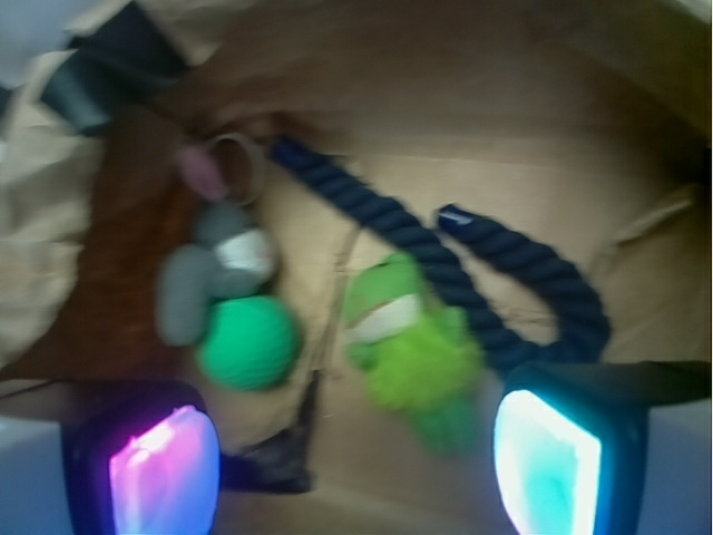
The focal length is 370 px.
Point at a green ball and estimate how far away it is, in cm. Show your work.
Location: (248, 351)
Edge pixels: (236, 388), (265, 297)
Size in pixels = √((265 − 236)² + (388 − 297)²) = 96 px
Real size ≈ 3.9 cm
Distance = focal length × real size ÷ size in pixels = 370 × 3.9 ÷ 96 = 15.0 cm
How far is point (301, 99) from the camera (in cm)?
16.8
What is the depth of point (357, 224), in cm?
17.2
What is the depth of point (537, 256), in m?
0.142
